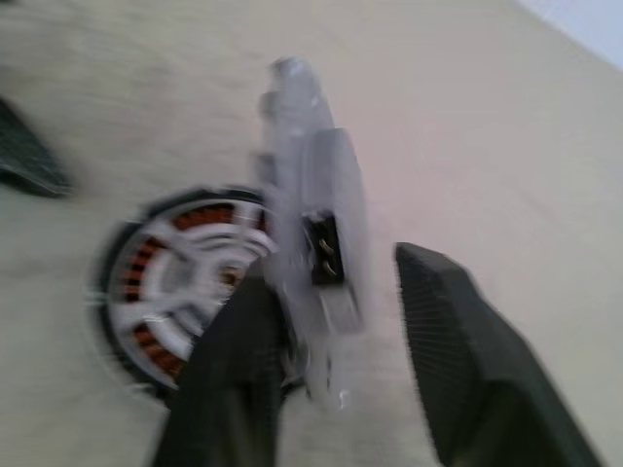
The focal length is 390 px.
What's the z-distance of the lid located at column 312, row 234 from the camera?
7.5 centimeters
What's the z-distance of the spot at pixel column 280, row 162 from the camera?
8.0 centimeters
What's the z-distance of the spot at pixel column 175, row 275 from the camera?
15.5 centimeters
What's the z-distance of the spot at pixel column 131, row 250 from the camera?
15.2 centimeters
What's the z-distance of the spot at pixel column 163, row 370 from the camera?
13.6 centimeters
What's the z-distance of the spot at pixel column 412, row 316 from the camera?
8.6 centimeters
